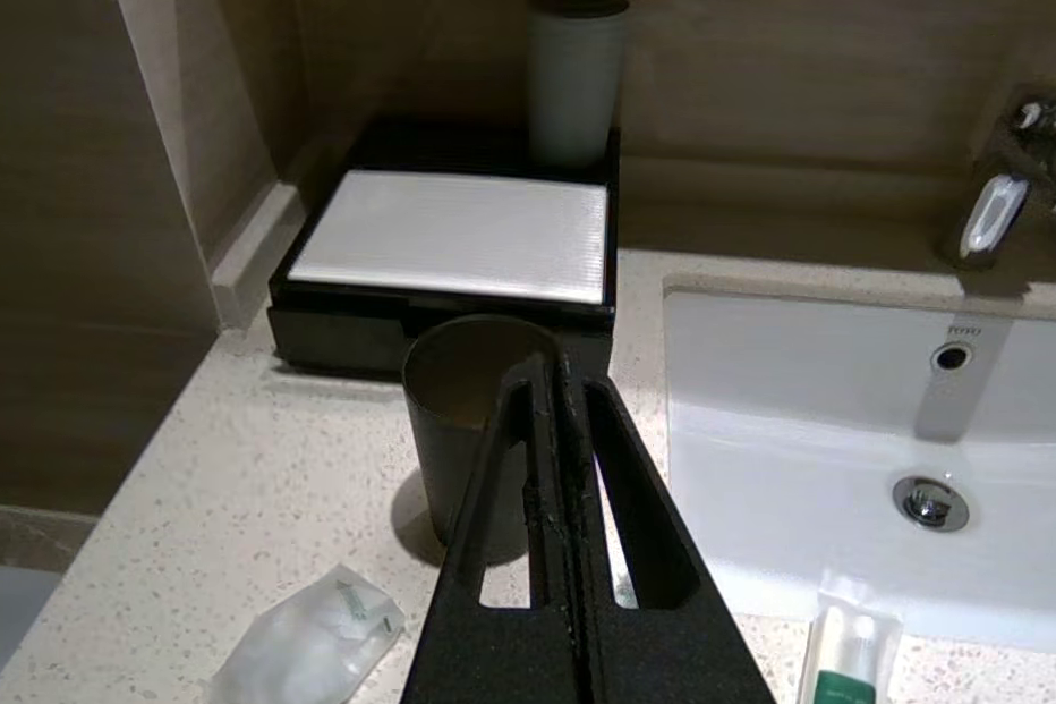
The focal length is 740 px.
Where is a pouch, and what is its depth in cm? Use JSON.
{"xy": [304, 669], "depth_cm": 32.3}
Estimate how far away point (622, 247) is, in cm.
59.3
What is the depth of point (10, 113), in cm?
42.3
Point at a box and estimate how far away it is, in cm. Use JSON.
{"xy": [445, 237], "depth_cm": 48.2}
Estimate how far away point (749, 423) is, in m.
0.498
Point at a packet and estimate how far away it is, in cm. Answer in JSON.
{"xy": [841, 703], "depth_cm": 31.5}
